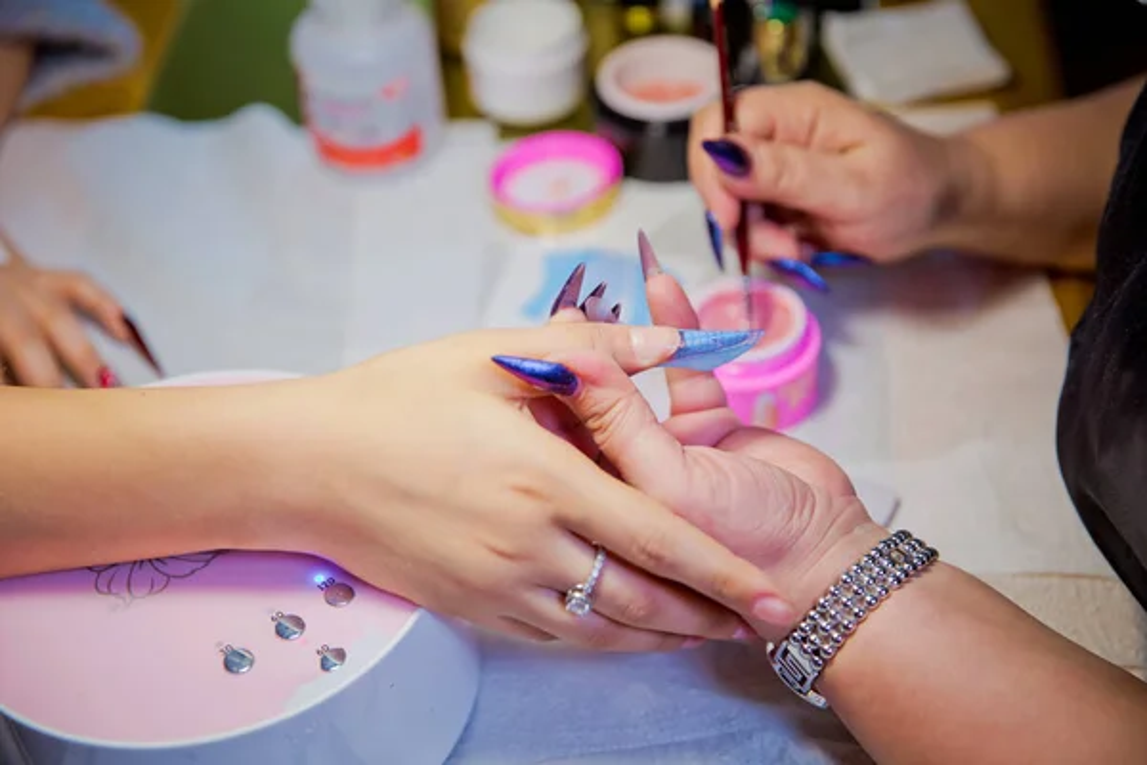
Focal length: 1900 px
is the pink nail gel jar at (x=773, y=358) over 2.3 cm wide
Yes.
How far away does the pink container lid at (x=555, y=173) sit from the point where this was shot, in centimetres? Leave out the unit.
82
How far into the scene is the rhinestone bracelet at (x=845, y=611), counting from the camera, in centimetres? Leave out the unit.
57
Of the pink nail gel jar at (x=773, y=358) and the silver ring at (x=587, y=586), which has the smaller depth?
silver ring
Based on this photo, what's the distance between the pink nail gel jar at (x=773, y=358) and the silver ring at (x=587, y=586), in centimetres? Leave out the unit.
15
